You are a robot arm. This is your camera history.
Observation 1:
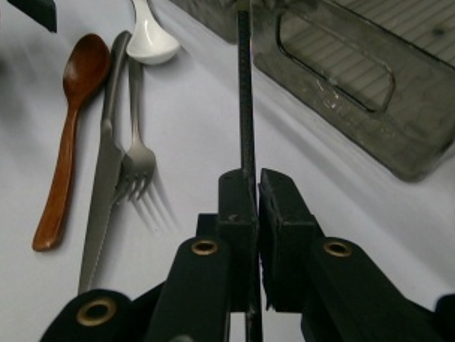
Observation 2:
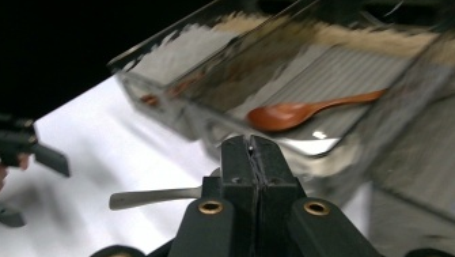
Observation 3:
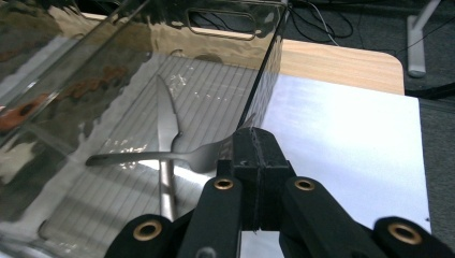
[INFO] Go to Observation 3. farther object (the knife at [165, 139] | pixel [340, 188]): the knife at [165, 139]
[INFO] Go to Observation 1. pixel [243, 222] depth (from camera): 7.2 cm
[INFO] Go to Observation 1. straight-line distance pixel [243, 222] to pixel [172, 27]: 27.2 cm
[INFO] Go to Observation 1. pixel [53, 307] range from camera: 17.0 cm
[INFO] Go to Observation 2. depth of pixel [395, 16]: 34.9 cm
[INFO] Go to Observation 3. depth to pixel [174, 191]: 20.5 cm
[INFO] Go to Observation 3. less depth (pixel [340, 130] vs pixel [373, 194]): pixel [373, 194]
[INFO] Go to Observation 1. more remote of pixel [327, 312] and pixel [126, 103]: pixel [126, 103]
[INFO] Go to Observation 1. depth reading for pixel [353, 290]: 5.7 cm
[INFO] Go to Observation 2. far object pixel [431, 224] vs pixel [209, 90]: pixel [209, 90]
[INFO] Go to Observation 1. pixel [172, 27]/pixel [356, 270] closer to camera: pixel [356, 270]
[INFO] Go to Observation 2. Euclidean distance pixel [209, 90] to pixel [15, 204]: 27.1 cm
